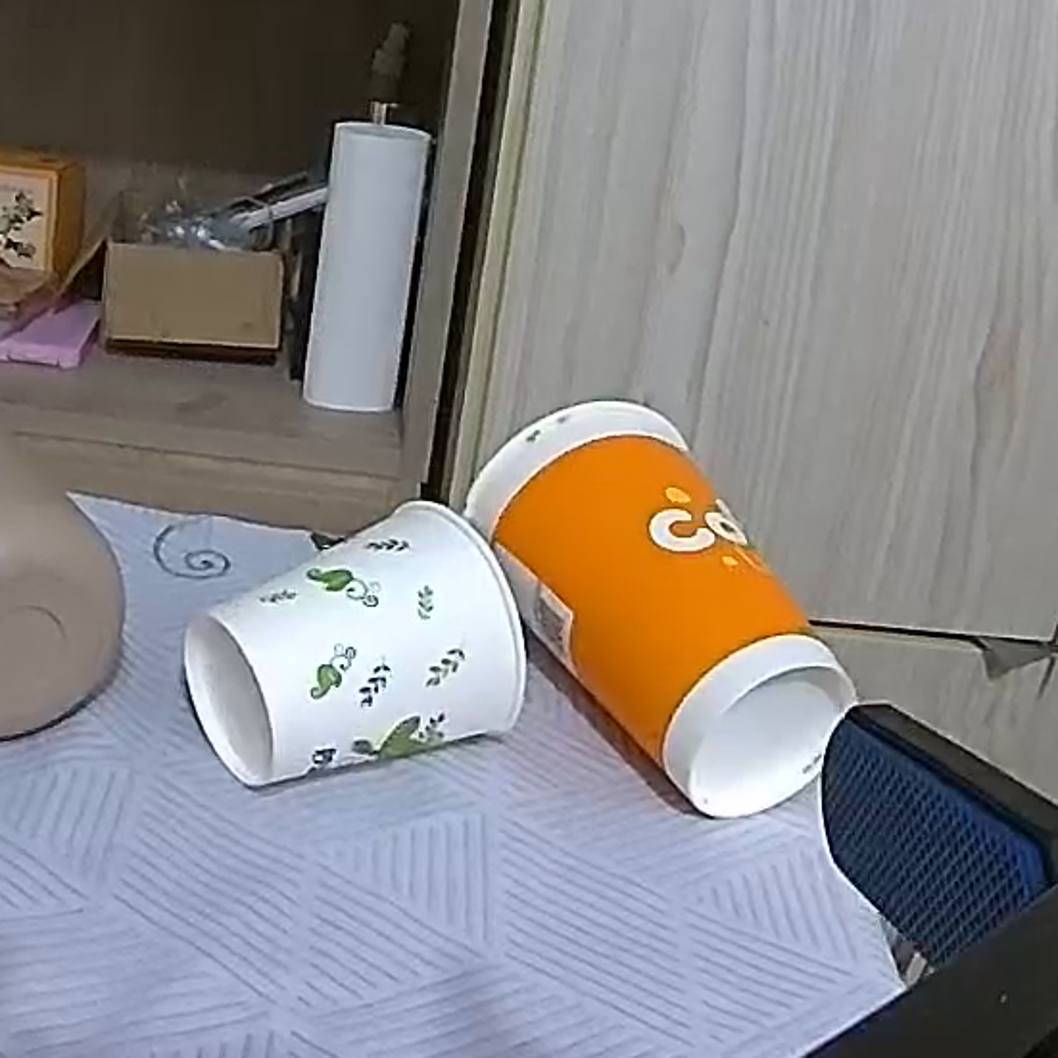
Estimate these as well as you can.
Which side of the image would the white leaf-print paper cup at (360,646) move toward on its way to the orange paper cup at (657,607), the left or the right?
right

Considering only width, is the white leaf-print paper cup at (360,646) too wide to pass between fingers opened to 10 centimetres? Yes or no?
No.

